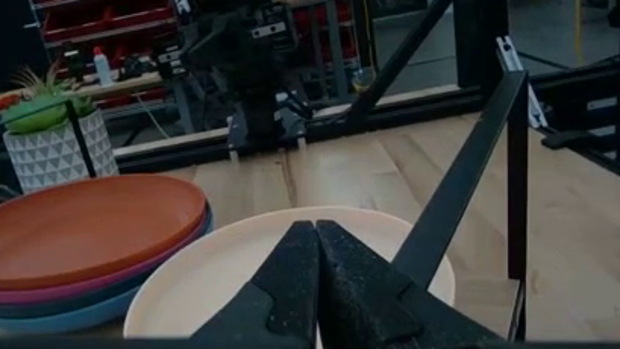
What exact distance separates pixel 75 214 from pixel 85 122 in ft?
0.80

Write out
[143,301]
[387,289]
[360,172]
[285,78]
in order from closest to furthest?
[387,289] < [143,301] < [360,172] < [285,78]

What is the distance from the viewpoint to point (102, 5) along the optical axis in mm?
3755

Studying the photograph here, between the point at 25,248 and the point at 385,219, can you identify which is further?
the point at 25,248

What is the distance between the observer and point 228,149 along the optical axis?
2.524 feet

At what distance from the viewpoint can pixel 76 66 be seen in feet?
10.20

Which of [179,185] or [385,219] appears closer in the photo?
[385,219]

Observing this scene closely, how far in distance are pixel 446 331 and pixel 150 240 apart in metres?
0.35

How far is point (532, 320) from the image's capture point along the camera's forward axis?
0.35 m

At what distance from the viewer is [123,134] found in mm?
4133

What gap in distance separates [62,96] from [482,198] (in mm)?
540

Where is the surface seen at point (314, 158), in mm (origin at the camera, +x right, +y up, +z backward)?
(5, 23, -710)

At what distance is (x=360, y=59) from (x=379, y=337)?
4.11 meters

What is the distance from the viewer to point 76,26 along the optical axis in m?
3.59

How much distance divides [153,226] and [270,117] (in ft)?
1.26

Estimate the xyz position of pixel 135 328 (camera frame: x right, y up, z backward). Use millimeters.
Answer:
(-101, -89, -278)

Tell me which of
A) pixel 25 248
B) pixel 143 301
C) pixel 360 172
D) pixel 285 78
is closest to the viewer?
pixel 143 301

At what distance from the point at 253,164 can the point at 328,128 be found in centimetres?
13.7

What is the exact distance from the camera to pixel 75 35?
3535 millimetres

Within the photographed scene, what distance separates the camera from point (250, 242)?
355 millimetres

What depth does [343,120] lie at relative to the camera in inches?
30.77

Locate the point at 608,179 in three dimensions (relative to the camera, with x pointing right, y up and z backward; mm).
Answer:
(302, -5, -515)

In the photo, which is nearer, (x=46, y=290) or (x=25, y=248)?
(x=46, y=290)
